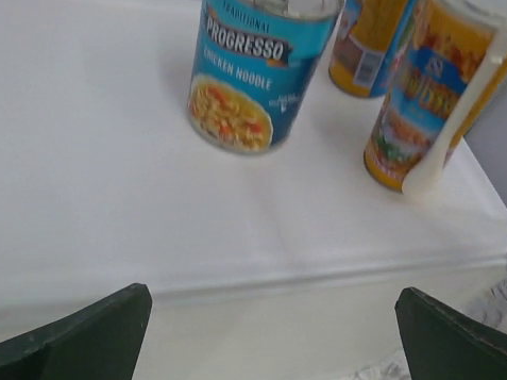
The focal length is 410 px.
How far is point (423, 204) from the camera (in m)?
0.32
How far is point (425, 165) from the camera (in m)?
0.29
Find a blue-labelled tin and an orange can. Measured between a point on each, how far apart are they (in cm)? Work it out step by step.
Blue-labelled tin: pixel (263, 30), depth ≈ 23.2 cm
Orange can: pixel (459, 21), depth ≈ 22.1 cm
Gap across the image ≈ 10.7 cm
Depth gap = 23.2 − 22.1 = 1.1 cm
Straight-line distance = √(gap across the image² + depth gap²) = √(10.7² + 1.1²) = 10.8 cm
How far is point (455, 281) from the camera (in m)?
0.31
